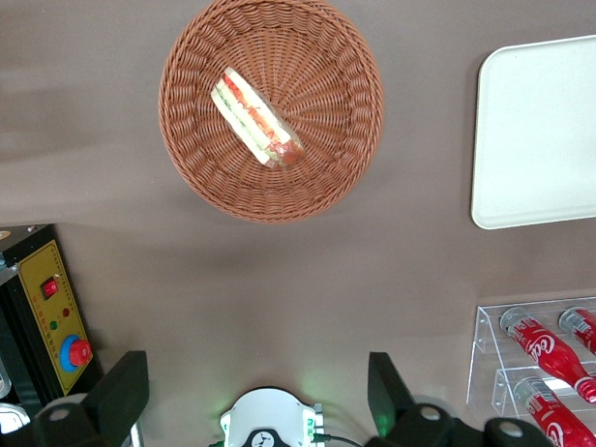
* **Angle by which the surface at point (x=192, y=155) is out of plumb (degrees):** 30
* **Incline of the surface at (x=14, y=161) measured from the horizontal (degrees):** 0
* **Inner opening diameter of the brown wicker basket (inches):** 10.8
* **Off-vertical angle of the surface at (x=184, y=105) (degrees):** 30
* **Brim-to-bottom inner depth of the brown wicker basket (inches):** 1.8
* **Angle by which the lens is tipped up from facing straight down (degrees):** 20
